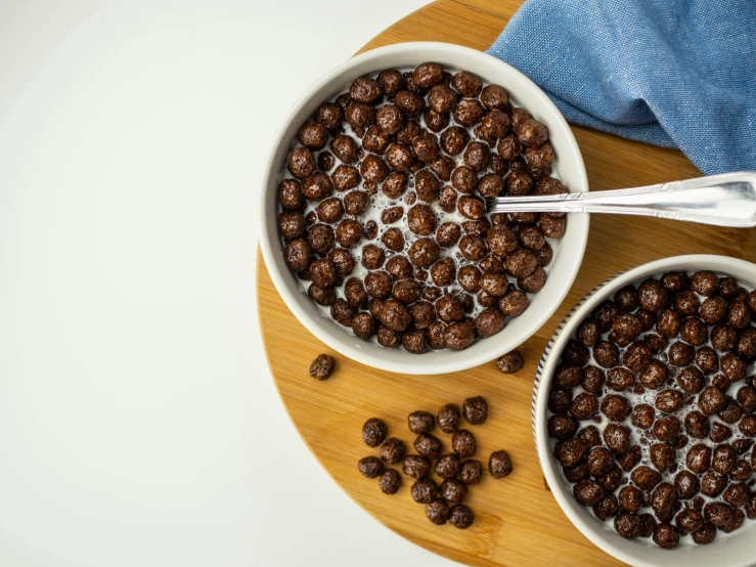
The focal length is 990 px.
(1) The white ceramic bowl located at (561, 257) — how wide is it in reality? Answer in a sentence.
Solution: From the image, the width of the white ceramic bowl located at (561, 257) is estimated at 14cm.
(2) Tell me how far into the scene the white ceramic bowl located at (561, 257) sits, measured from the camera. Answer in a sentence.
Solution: The white ceramic bowl located at (561, 257) has a depth from the camera of 44cm.
